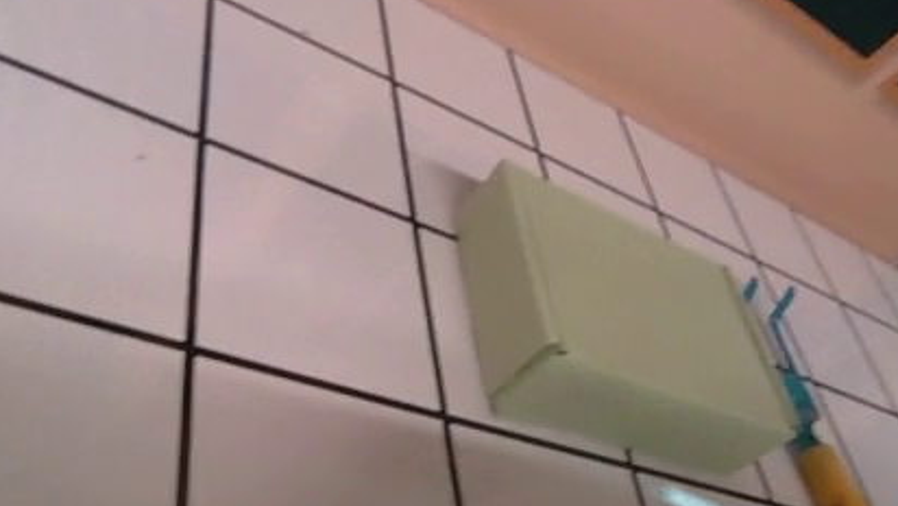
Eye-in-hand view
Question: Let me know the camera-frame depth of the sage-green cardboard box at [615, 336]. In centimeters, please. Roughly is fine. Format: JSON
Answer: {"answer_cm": 34}

